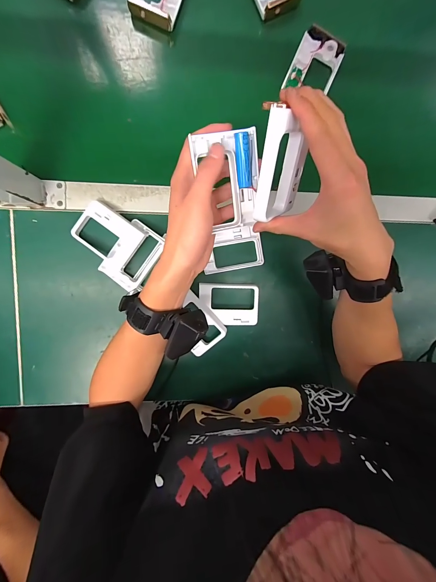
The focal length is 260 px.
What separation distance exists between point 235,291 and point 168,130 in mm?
274

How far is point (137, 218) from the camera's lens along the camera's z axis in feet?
1.259

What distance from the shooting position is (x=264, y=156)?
0.725 feet

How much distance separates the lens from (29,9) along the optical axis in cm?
36.6

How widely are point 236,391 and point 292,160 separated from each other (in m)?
0.345

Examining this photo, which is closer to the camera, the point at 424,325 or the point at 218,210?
the point at 218,210

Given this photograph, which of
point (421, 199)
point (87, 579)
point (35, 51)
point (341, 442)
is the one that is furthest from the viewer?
point (421, 199)

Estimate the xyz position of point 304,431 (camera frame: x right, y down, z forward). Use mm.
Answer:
(88, 144, 266)

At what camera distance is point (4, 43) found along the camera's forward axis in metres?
0.367

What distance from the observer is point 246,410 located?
15.57 inches

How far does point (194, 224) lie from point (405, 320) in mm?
428

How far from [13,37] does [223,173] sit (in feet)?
1.265

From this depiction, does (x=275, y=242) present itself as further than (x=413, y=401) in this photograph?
Yes

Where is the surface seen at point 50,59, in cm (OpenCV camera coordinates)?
(-24.0, -33.1, 37.1)

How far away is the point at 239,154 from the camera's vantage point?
0.256 meters

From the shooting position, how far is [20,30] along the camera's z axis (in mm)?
367

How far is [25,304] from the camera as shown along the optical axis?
395 millimetres

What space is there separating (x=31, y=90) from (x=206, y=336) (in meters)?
0.440

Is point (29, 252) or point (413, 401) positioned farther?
point (29, 252)

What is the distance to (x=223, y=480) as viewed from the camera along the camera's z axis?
235 mm

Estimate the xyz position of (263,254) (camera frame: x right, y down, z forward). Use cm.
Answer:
(7.0, -5.6, 40.2)

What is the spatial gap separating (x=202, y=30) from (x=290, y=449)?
0.567 meters

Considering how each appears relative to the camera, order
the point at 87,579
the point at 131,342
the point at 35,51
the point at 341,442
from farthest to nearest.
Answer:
the point at 35,51
the point at 131,342
the point at 341,442
the point at 87,579
